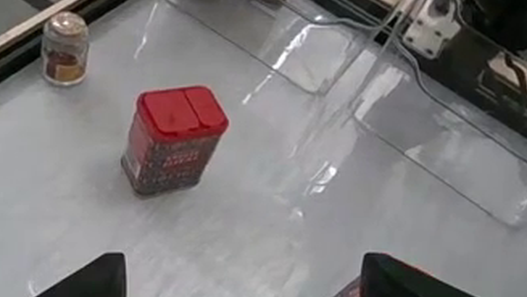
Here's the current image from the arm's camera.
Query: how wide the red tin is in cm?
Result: 7.0 cm
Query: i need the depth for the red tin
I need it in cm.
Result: 39.2 cm
